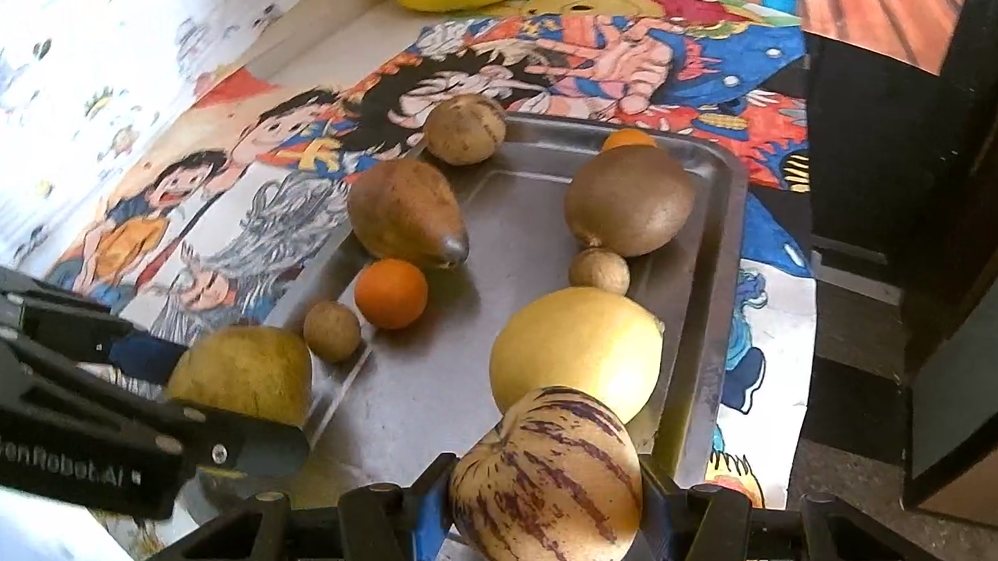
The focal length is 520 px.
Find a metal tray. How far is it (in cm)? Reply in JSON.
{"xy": [410, 400], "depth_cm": 21.1}
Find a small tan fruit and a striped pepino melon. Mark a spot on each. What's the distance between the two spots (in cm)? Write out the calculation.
Small tan fruit: at (330, 331), depth ≈ 21.2 cm
Striped pepino melon: at (548, 494), depth ≈ 10.6 cm
Gap across the image ≈ 10.0 cm
Depth gap = 21.2 − 10.6 = 10.6 cm
Distance = √(gap across the image² + depth gap²) = √(10.0² + 10.6²) = 14.6 cm
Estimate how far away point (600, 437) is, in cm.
11.5
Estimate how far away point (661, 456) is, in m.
0.187
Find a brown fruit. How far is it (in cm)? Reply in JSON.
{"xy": [629, 197], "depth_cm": 22.3}
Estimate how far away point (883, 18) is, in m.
0.605
